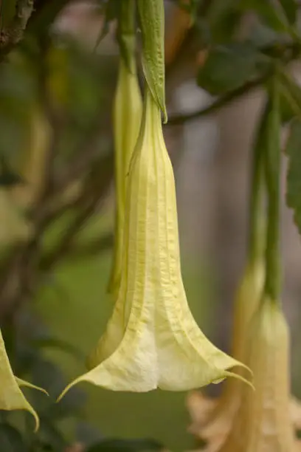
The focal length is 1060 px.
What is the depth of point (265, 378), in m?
0.746
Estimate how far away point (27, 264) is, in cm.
101.3
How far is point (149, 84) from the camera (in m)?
0.637
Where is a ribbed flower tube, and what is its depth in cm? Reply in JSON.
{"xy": [153, 289], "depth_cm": 64.8}
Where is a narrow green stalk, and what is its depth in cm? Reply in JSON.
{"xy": [273, 195], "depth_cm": 74.9}
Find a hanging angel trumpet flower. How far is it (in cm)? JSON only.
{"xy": [243, 311], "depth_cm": 80.2}
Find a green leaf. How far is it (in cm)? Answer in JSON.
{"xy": [229, 67], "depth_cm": 76.2}
